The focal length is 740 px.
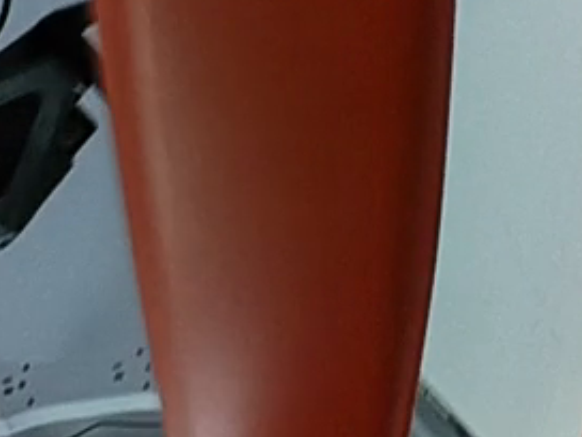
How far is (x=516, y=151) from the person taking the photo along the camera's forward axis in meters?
0.437

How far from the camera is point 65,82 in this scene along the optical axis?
0.889ft

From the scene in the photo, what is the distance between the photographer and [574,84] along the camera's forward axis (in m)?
0.377

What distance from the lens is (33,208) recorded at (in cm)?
29.8

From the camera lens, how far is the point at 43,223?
803mm

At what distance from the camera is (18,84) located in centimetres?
27.1

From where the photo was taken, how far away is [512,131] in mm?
440
